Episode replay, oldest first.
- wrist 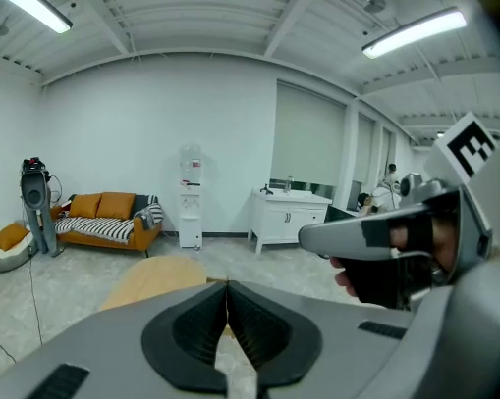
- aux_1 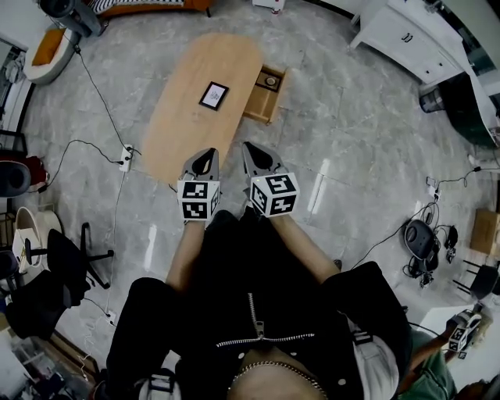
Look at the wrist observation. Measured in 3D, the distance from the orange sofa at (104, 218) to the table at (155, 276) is 149 cm.
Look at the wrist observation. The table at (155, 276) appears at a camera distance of 66 cm.
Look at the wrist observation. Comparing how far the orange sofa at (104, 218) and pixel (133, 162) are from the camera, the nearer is the orange sofa at (104, 218).
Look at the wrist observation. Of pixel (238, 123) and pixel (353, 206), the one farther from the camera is pixel (353, 206).
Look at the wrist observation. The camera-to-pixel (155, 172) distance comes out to 173 cm.
